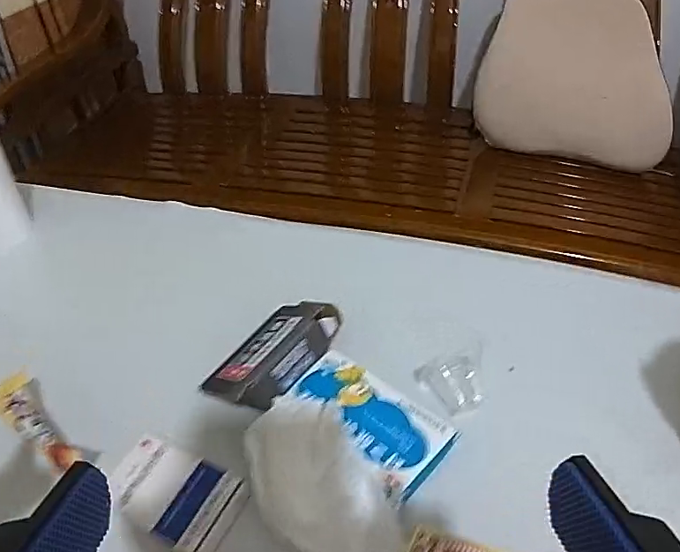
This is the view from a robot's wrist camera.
Q1. Please tell me whether the surface at x=173, y=248 or the surface at x=189, y=77 is farther from the camera.
A1. surface at x=189, y=77

Q2. does the surface at x=638, y=379 sit further than 50 cm away from the lens
Return a boolean.
A2. False

Q3. Measure the surface at x=173, y=248 to the surface at x=638, y=379, straight line. (in centimetres) Just the number.
A3. 43.5

Q4. Which is nearest the camera out of the surface at x=108, y=170 and the surface at x=563, y=337?
A4. surface at x=563, y=337

Q5. Taking depth into account, what's the distance between the surface at x=11, y=303 and the surface at x=108, y=170, in centimetres? Just the number.
A5. 67.5

Q6. Camera distance of the surface at x=11, y=303, in centimetres? Just the number.
A6. 47.3

Q7. Estimate the distance that separates the surface at x=189, y=77 and the surface at x=408, y=253. (in centimetres) Just the number.
A7. 115.6

Q8. What is the distance between the camera and the surface at x=408, y=253, in centimetres? Just the number.
A8. 49.1

